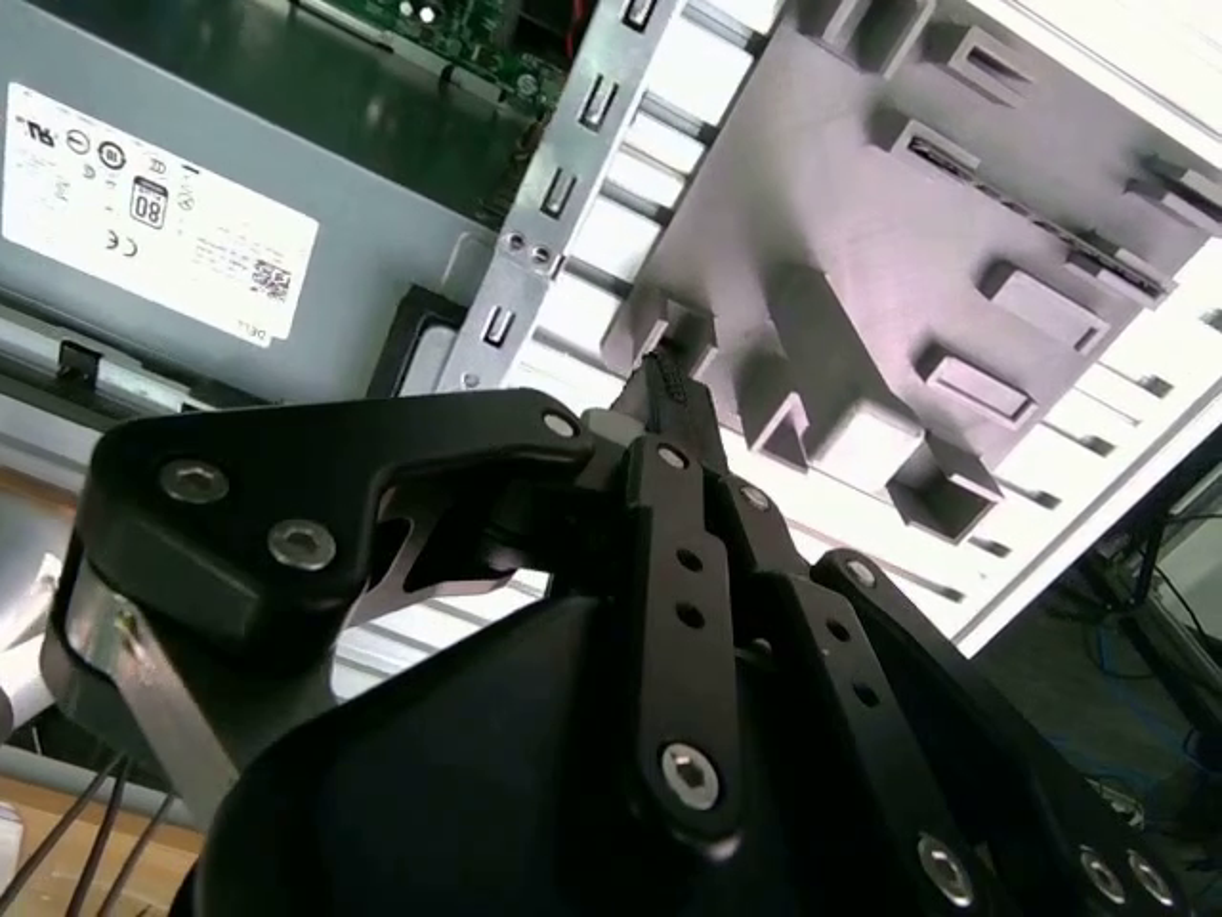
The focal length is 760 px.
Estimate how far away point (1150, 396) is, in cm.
38.5
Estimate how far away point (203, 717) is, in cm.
6.6
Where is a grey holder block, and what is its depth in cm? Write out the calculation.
Pixel: (1007, 285)
Opposite edges: (985, 273), (1098, 341)
Size in the image = sqrt((1098 - 985)^2 + (341 - 273)^2) = 132 px
Real size: about 6.3 cm
Distance = focal length * real size / size in the image = 760 * 6.3 / 132 = 36.3 cm
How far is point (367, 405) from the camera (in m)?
0.098
